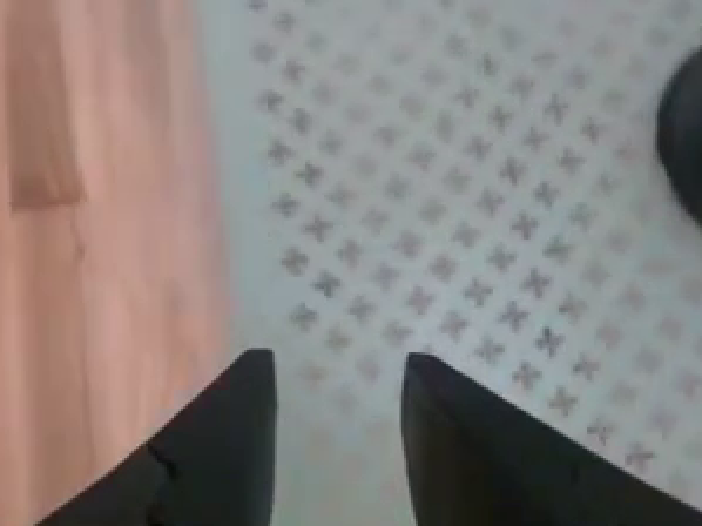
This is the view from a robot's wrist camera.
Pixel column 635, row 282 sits 21.0cm from the camera.
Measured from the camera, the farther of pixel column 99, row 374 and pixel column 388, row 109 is pixel column 99, row 374.
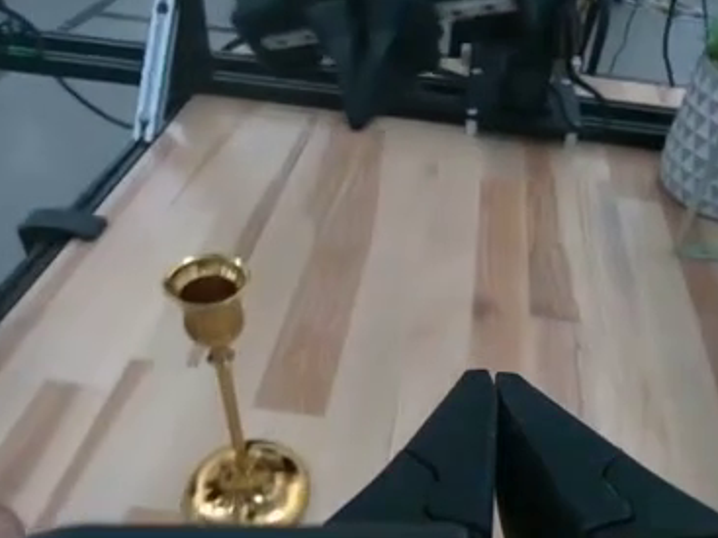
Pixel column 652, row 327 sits 45.6cm from the camera.
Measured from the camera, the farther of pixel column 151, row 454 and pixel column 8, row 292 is pixel column 8, row 292.
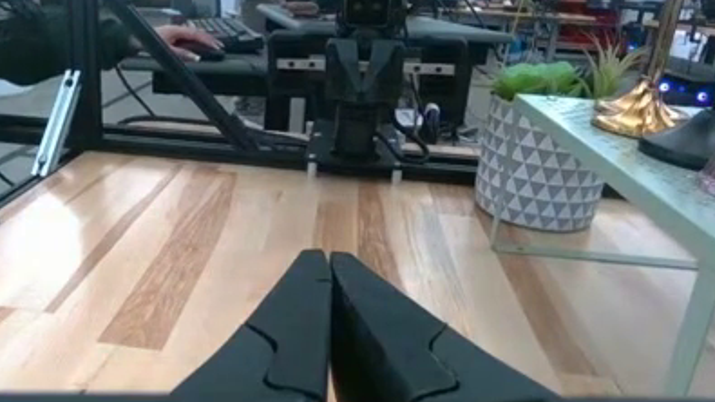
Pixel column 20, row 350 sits 35.9cm from the camera.
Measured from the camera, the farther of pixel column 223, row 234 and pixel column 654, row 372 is pixel column 223, row 234.
